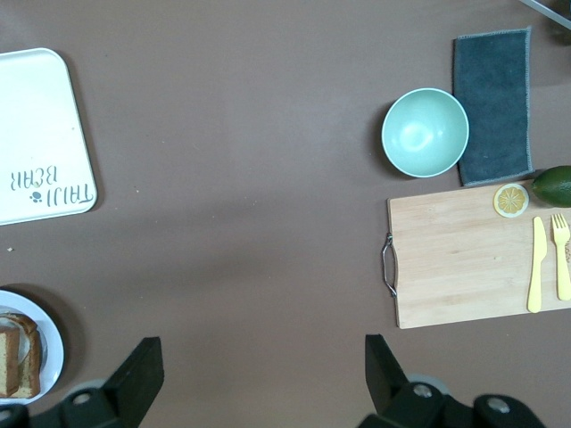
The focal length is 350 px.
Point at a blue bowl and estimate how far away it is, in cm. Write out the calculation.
Pixel: (425, 131)
Edge pixels: (425, 88), (425, 176)
Size in pixels = 176 - 88 = 88 px
Actual size ≈ 13.4 cm
Distance = focal length × actual size / size in pixels = 350 × 13.4 / 88 = 53.3 cm
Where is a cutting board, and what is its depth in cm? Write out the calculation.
Pixel: (462, 258)
Edge pixels: (476, 187), (489, 317)
Size in pixels = √((489 - 476)² + (317 - 187)²) = 131 px
Actual size ≈ 23.7 cm
Distance = focal length × actual size / size in pixels = 350 × 23.7 / 131 = 63.3 cm
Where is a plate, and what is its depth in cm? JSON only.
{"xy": [14, 302], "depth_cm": 58.8}
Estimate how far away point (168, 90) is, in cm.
56.2
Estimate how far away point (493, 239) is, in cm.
59.1
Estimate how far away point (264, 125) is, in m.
0.572
